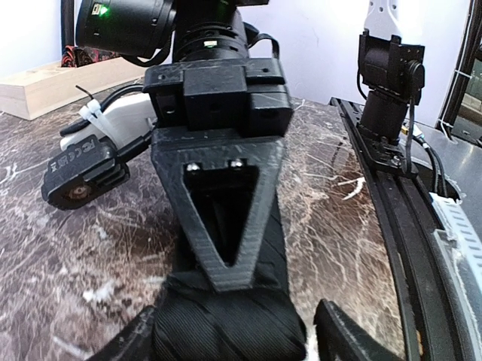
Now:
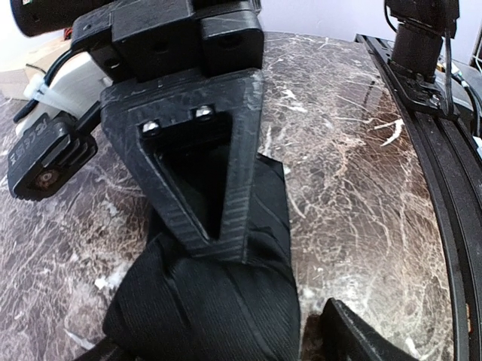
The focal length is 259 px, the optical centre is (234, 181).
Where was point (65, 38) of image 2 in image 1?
[62, 64]
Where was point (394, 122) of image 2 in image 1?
[356, 180]
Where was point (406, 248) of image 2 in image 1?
[360, 283]
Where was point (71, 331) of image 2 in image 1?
[56, 336]
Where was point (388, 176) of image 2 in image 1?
[346, 225]
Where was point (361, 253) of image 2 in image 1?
[320, 285]
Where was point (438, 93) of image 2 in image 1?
[400, 154]
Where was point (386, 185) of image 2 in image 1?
[344, 232]
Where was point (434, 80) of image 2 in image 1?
[397, 142]
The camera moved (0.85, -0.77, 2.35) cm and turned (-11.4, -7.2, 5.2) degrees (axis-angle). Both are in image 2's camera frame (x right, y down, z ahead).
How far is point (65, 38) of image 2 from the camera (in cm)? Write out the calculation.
Match in image 1: (62, 64)
Lens distortion: too large to triangulate
Depth ≈ 39.1 cm
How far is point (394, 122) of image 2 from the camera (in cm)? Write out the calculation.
Match in image 1: (356, 180)
Lens distortion: too large to triangulate
Depth ≈ 19.3 cm
